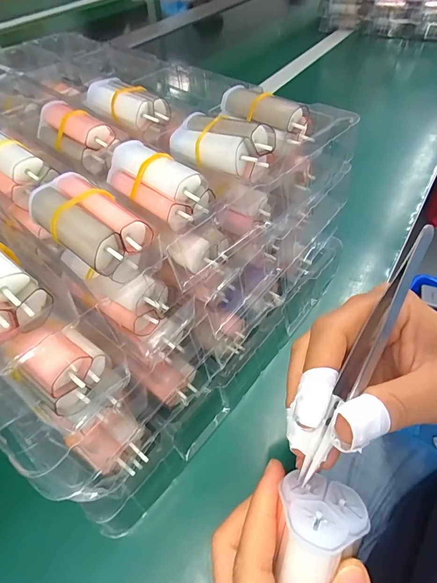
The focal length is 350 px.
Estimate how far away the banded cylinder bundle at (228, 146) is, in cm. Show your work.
Endpoints: (169, 138), (268, 164)
Actual size ≈ 6.3 cm
Apparent size = √((268 − 169)² + (164 − 138)²) = 102 px
Distance = focal length × actual size / apparent size = 350 × 6.3 / 102 = 21.6 cm
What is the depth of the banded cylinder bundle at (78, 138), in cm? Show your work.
Endpoints: (40, 110), (111, 157)
Actual size ≈ 6.1 cm
Apparent size = √((111 − 40)² + (157 − 110)²) = 85 px
Distance = focal length × actual size / apparent size = 350 × 6.1 / 85 = 25.1 cm
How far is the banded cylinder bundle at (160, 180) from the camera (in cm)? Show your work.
Endpoints: (115, 148), (206, 212)
Actual size ≈ 6.5 cm
Apparent size = √((206 − 115)² + (212 − 148)²) = 111 px
Distance = focal length × actual size / apparent size = 350 × 6.5 / 111 = 20.5 cm
